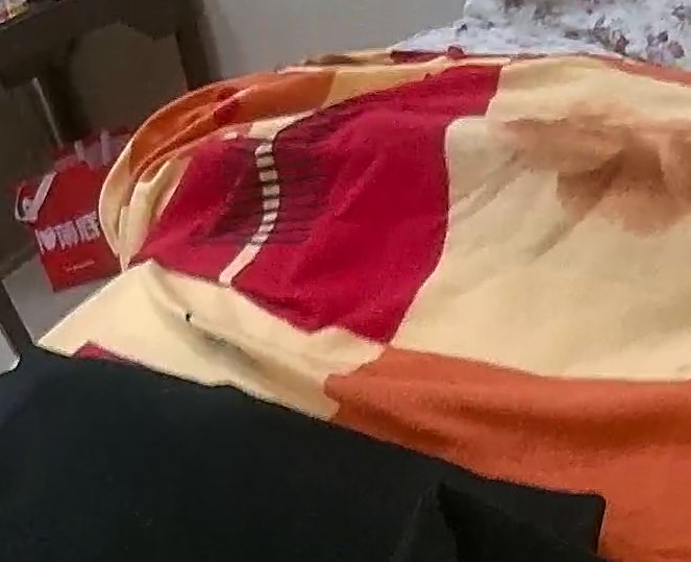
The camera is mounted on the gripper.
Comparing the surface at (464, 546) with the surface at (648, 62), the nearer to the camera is the surface at (464, 546).
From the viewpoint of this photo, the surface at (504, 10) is 924 millimetres away.
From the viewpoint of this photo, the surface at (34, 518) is 212 millimetres away.
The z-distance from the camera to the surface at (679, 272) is 247 millimetres.
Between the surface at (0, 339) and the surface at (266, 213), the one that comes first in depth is the surface at (266, 213).
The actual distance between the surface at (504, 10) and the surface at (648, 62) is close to 258 millimetres.
